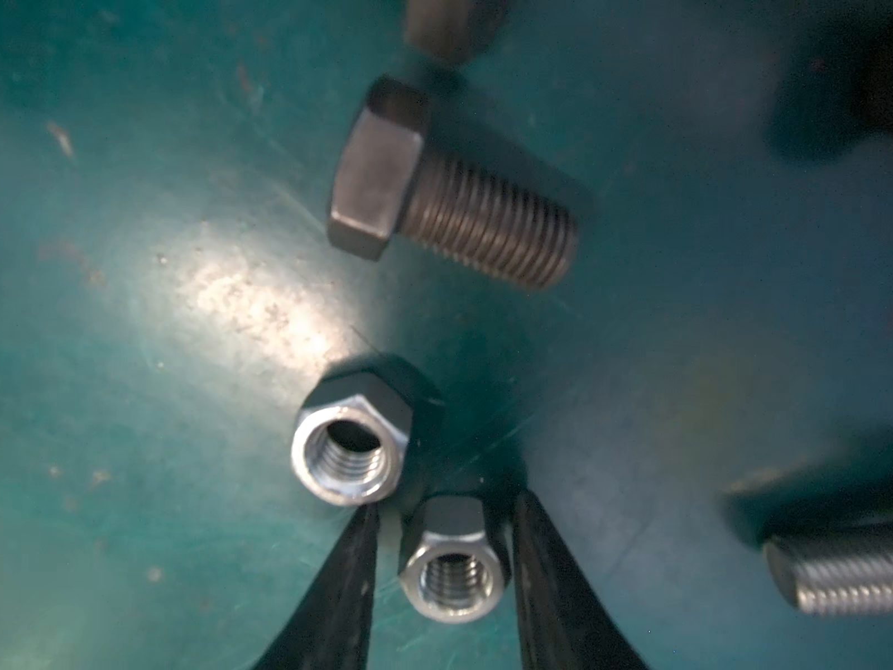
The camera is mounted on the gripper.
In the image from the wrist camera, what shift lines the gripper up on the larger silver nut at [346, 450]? Left: 2.4 centimeters, up: 2.4 centimeters
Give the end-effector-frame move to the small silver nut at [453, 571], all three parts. Right: 0.1 centimeters, down: 0.3 centimeters, back: 0.5 centimeters
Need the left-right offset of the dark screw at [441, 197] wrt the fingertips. Left: 0.3 centimeters
